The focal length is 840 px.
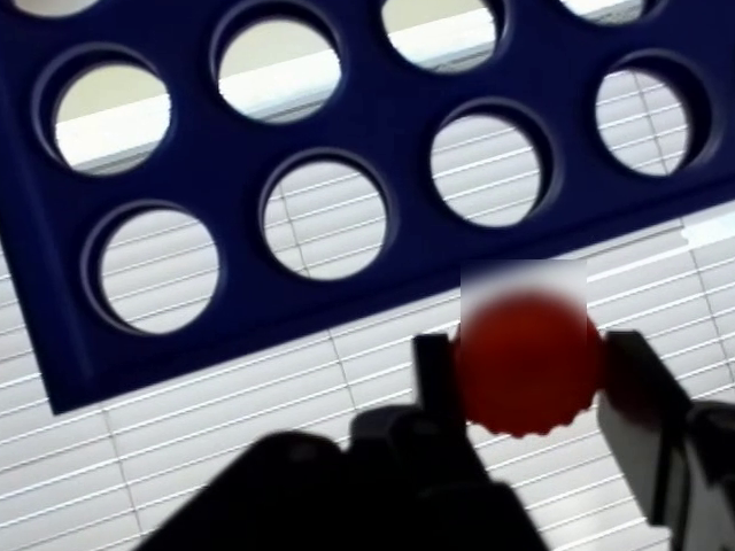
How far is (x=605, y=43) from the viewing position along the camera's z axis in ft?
0.55

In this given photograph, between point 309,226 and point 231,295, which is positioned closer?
point 231,295

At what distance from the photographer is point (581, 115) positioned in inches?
6.59

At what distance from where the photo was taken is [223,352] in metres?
0.16

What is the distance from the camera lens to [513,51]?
16.7cm

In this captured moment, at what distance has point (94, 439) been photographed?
0.68 m

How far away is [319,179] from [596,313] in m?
0.26

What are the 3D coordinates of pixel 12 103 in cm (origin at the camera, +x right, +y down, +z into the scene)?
(-6.7, -3.2, 16.0)

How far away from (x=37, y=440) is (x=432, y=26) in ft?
1.55

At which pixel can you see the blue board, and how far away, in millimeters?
[383, 116], 165 millimeters

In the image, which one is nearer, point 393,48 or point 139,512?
point 393,48

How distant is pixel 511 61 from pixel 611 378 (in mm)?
65

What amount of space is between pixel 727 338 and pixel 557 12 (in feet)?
2.09

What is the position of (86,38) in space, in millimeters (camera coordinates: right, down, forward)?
(-54, -45, 162)

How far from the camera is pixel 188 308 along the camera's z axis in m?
0.69

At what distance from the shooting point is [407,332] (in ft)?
2.32

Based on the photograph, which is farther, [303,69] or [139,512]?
[303,69]

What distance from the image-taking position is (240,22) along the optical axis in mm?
171

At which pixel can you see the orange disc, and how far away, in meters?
[527,364], 0.153 meters
